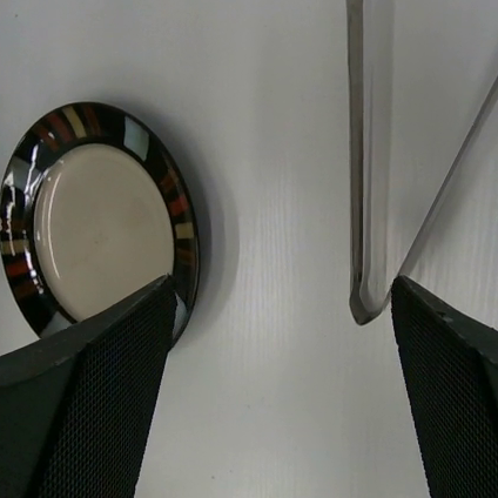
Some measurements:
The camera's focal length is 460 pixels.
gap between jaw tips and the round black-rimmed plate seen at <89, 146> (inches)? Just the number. 11.3
